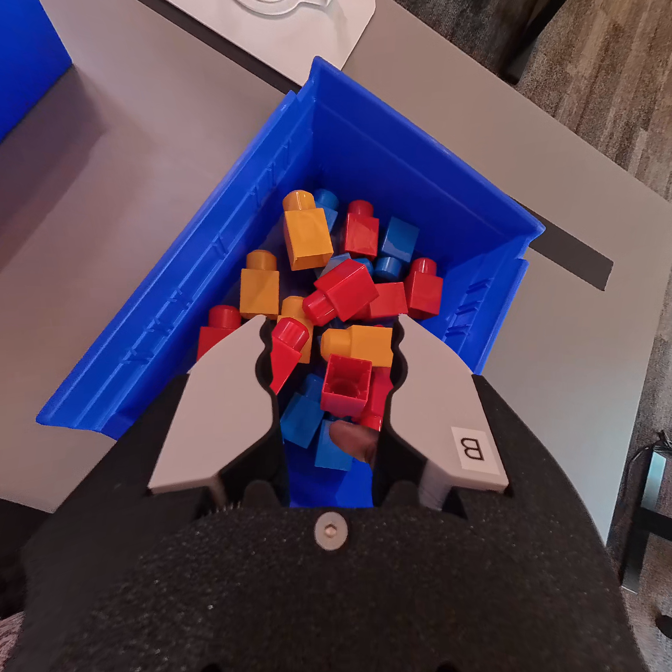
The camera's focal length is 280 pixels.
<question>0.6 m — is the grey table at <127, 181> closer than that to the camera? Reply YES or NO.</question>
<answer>YES</answer>
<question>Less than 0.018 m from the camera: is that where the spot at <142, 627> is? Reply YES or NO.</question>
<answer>NO</answer>
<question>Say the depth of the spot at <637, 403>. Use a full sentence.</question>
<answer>From the viewpoint of this photo, the spot at <637, 403> is 0.352 m away.</answer>
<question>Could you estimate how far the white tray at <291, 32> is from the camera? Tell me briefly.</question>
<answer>The white tray at <291, 32> sits 0.303 m from the camera.</answer>
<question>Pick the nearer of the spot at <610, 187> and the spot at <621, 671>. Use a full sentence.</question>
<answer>Between the spot at <610, 187> and the spot at <621, 671>, the one more in the foreground is the spot at <621, 671>.</answer>
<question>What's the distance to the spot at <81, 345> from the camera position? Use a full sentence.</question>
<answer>From where the picture was taken, the spot at <81, 345> is about 0.234 m away.</answer>
